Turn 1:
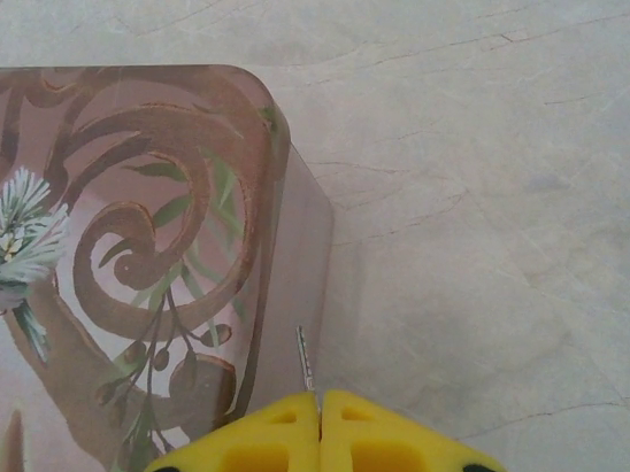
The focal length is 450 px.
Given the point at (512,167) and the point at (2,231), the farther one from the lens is the point at (512,167).
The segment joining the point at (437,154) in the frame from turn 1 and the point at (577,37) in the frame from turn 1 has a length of 6.8 cm.
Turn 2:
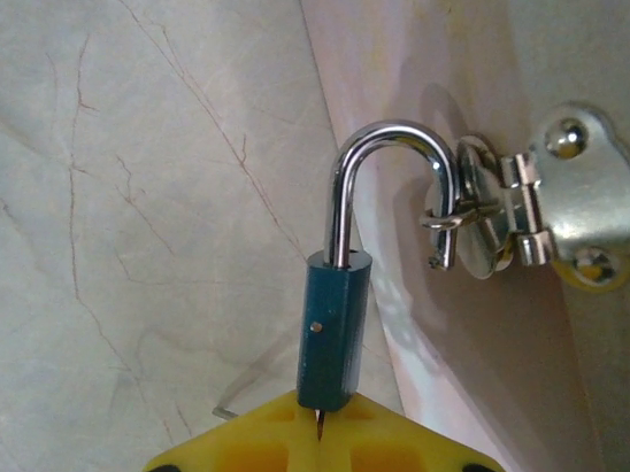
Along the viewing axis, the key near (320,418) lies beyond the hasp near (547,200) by 2.1 cm.
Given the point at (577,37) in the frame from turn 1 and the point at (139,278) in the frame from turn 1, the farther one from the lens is the point at (577,37) in the frame from turn 1.
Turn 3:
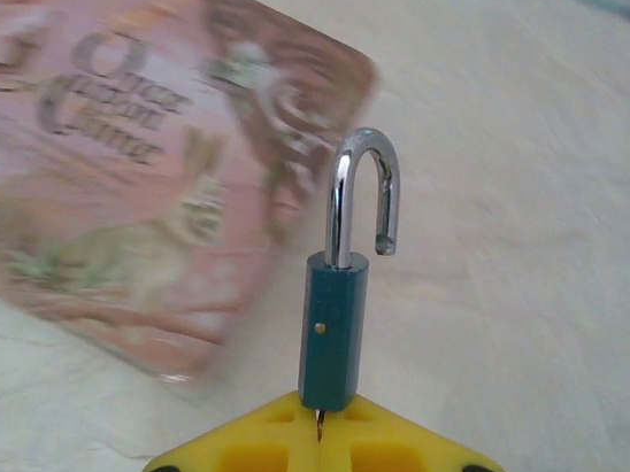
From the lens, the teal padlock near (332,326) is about 7.5 cm away.
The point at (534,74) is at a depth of 36.8 cm.
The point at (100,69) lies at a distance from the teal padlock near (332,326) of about 18.0 cm.
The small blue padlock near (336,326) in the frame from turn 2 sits 7.4 cm from the camera.
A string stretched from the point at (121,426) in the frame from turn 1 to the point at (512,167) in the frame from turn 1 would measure 14.9 cm.
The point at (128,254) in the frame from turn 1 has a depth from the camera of 8.8 cm.
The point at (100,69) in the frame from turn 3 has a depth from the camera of 19.9 cm.
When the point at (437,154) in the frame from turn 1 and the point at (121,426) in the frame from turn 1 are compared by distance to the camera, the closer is the point at (121,426) in the frame from turn 1.
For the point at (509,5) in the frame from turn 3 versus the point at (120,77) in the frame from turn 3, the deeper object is the point at (509,5) in the frame from turn 3.
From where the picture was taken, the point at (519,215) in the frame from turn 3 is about 30.7 cm away.
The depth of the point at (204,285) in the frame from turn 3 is 16.5 cm.
